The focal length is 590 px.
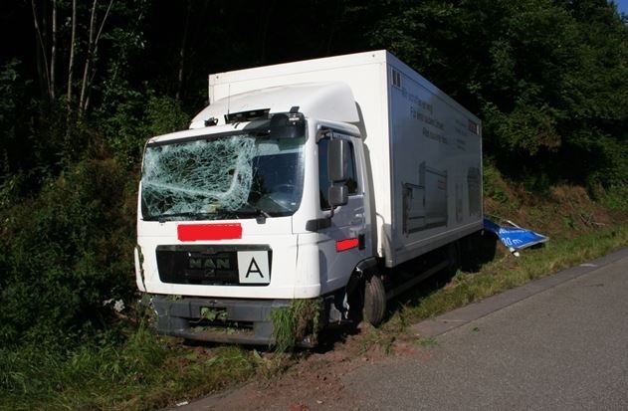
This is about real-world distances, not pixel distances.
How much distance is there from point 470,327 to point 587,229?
16638 millimetres

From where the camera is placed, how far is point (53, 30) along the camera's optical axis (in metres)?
9.59

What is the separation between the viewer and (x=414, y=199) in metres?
7.56

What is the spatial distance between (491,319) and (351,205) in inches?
102

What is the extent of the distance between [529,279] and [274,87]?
6118mm

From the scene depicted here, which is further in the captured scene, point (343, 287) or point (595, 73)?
point (595, 73)

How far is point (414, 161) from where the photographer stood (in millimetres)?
7602

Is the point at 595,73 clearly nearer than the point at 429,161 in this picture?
No

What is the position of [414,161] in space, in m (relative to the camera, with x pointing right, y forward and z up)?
(1.29, 7.60, 0.56)

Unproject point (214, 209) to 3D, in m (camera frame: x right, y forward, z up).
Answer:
(-0.94, 5.59, -0.04)

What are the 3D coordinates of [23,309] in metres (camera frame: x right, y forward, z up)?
(-2.81, 5.74, -1.01)

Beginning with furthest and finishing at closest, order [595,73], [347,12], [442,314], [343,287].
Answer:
[595,73] → [347,12] → [442,314] → [343,287]

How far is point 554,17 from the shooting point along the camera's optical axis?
18734 millimetres

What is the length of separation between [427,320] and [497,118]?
13807mm

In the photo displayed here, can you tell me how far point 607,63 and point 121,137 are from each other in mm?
24690

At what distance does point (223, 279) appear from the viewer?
5559 millimetres

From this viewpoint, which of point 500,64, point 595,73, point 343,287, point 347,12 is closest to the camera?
point 343,287

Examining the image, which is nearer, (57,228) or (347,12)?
(57,228)

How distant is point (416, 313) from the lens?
304 inches

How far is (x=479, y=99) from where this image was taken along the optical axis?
65.0 feet

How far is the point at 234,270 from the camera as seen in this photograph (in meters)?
5.49

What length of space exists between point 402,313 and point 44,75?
6.88 meters

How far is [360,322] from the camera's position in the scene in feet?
21.6
